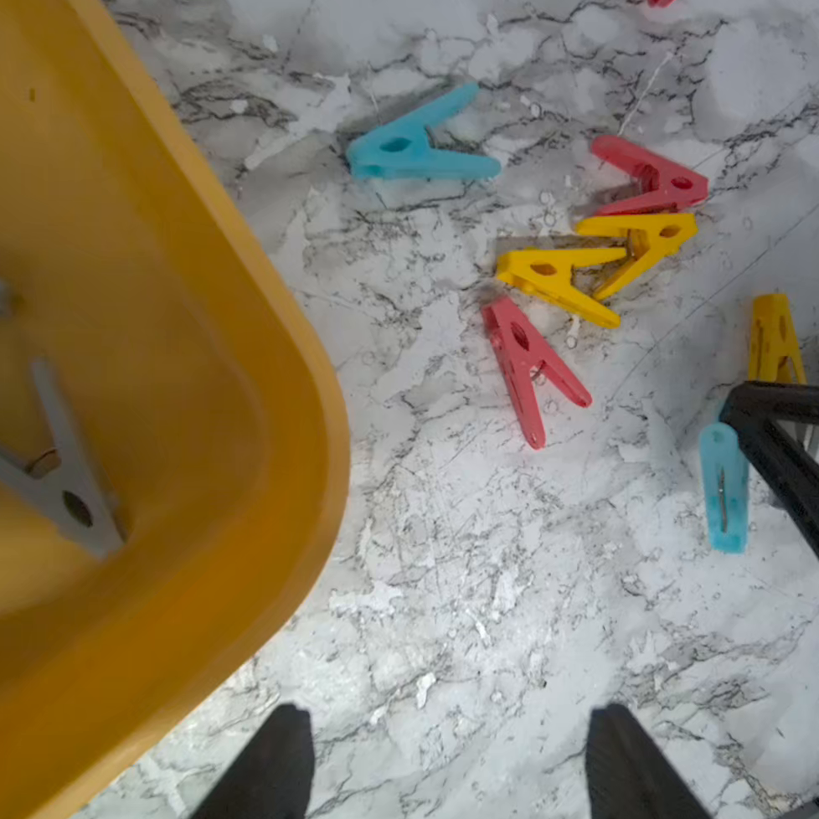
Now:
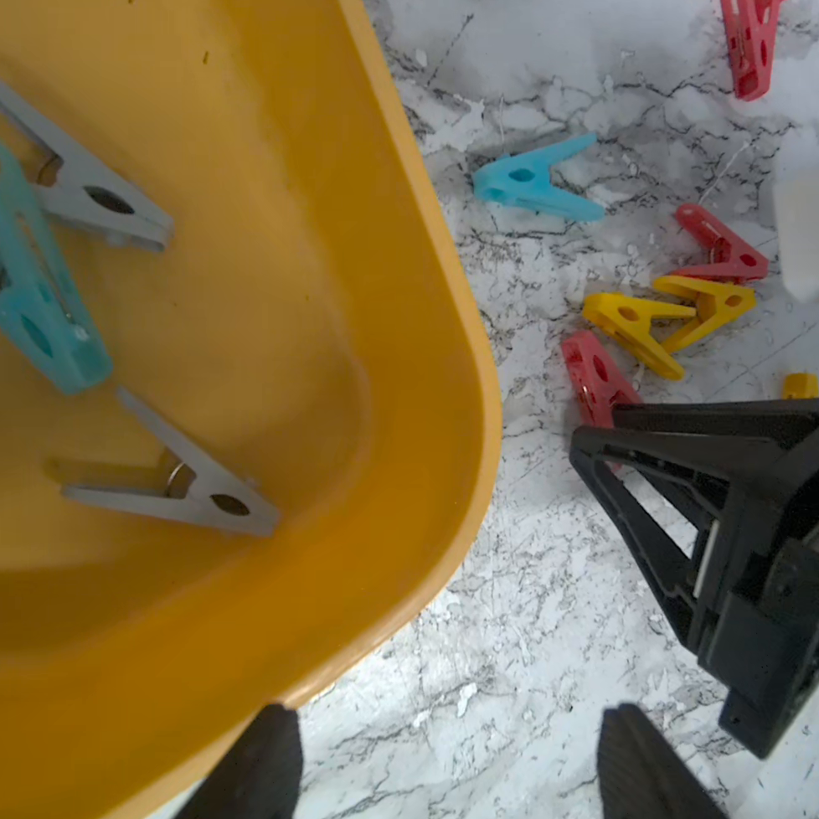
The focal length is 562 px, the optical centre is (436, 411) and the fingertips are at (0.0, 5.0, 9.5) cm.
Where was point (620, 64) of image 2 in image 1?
out of view
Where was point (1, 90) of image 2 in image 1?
out of view
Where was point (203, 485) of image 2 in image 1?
[56, 515]
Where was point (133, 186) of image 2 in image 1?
out of view
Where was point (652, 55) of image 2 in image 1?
out of view
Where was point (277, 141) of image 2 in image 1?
[117, 168]
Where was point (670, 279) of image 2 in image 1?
[594, 221]
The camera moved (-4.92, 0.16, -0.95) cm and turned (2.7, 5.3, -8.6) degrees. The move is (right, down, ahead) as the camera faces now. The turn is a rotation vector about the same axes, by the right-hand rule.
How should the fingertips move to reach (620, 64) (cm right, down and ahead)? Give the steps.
In image 1: out of view, so can't triangulate
Depth by eye ~ 22.9 cm
Right of the camera ~ 7.5 cm
Down from the camera ~ -13.2 cm
Offset = (right, down, depth) - fingertips = (7.5, -13.2, 22.9) - (0.0, 5.0, 9.5) = (7.5, -18.2, 13.4) cm
If I closed now, would that point be between the fingertips? no
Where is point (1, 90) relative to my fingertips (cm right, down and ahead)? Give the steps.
In image 1: out of view, so can't triangulate
Depth by eye ~ 13.4 cm
Right of the camera ~ -10.4 cm
Down from the camera ~ -7.2 cm
Offset = (right, down, depth) - fingertips = (-10.4, -7.2, 13.4) - (0.0, 5.0, 9.5) = (-10.4, -12.2, 3.9) cm
If I closed now, would that point be between the fingertips? no
